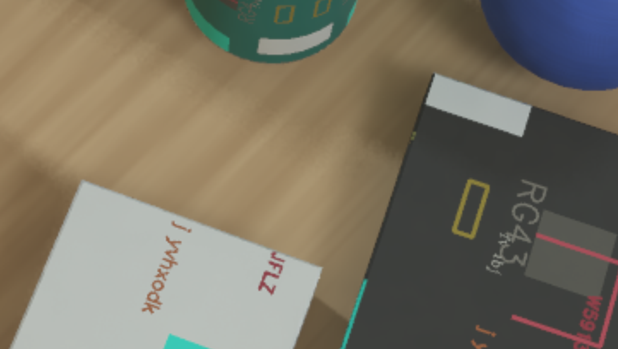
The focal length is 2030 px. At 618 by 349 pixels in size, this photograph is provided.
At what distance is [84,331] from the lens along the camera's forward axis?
1.781 ft

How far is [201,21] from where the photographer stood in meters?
0.595

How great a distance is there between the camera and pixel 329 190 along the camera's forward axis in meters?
0.592

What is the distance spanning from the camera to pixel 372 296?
560mm

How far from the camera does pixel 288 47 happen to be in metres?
0.589

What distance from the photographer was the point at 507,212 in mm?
572

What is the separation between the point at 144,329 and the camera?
1.787ft
